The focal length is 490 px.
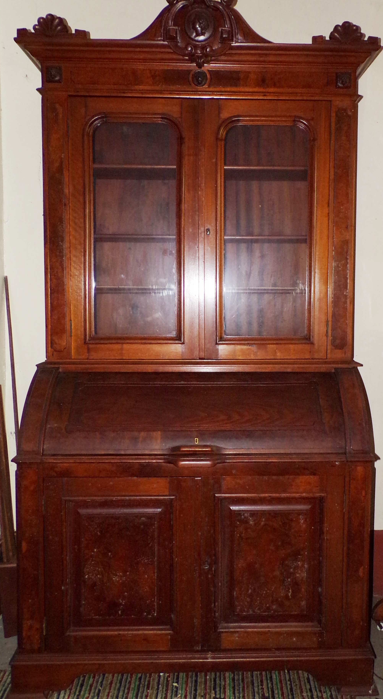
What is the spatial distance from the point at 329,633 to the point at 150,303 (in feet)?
4.49

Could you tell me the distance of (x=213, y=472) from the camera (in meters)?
1.73

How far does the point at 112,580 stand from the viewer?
69.6 inches

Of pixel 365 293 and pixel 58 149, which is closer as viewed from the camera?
pixel 58 149

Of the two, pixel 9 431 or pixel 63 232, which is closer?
pixel 63 232

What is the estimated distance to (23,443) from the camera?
1719 mm

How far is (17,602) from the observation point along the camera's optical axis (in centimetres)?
181

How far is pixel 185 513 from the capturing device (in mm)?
1745

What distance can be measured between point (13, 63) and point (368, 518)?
2.39m

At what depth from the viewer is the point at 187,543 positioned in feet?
5.76

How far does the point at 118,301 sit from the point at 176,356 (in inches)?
12.6

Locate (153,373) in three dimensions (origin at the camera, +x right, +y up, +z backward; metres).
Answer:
(-0.15, -0.09, -1.91)

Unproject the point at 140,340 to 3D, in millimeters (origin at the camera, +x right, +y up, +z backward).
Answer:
(-195, 35, -1906)

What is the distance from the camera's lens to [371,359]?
2345mm

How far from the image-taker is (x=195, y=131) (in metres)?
1.85

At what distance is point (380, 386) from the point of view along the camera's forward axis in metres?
2.35

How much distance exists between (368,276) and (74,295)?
53.2 inches

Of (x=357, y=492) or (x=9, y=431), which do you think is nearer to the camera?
(x=357, y=492)

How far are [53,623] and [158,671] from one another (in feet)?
1.34

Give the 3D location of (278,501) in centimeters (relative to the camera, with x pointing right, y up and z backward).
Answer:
(31, -54, -175)

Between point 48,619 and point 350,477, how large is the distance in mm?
1170
